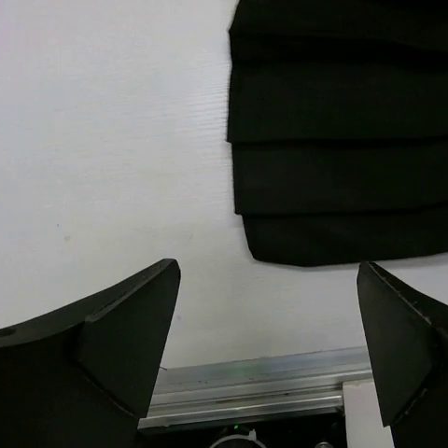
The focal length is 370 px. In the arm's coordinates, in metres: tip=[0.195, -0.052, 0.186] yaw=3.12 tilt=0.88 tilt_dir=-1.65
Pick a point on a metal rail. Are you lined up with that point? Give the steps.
Metal rail: at (259, 387)
Going straight down, the gripper lands at: (263, 245)
Offset right in the picture ≈ -0.005 m
Offset up in the picture ≈ -0.130 m
Picture right, in the arm's axes = (cos(yaw), sin(yaw)) = (cos(3.12), sin(3.12)) = (-1.000, 0.022)
Picture up, in the arm's axes = (-sin(yaw), cos(yaw)) = (-0.022, -1.000)
Move = offset right × picture right + offset up × picture up = -0.005 × (-1.000, 0.022) + (-0.130) × (-0.022, -1.000) = (0.008, 0.130) m
New position = tip + move = (0.195, -0.052) + (0.008, 0.130) = (0.203, 0.078) m
Distance to move = √(0.008² + 0.130²) = 0.130 m
Lined up (within 0.02 m)? 0.130 ≥ 0.02, so no
